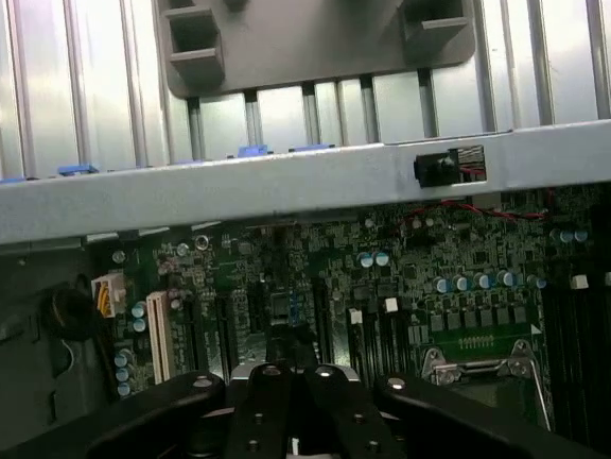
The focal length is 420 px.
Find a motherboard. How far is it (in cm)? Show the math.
Position in the image: (428, 289)
Edges: (114, 346), (542, 308)
Apparent size = √((542 − 114)² + (346 − 308)²) = 430 px
True size ≈ 27.4 cm
Depth = focal length × true size / apparent size = 420 × 27.4 / 430 = 26.8 cm
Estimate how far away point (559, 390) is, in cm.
26.0
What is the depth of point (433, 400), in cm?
9.4
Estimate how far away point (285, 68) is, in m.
0.282
